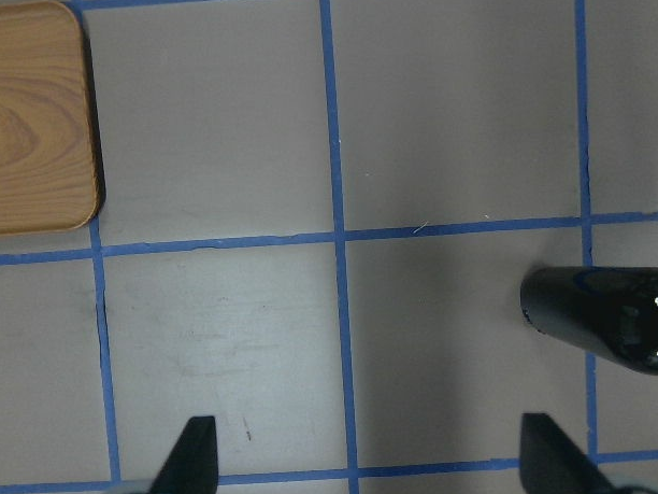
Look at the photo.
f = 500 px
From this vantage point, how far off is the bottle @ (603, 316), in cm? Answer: 34.7 centimetres
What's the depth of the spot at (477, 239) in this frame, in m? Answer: 0.490 metres
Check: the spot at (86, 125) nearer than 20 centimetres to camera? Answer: No
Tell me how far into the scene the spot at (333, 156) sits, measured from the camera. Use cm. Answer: 48.6 centimetres
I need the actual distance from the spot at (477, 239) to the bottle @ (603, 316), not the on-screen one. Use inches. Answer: 6.3 inches
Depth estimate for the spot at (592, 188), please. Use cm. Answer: 48.5 centimetres
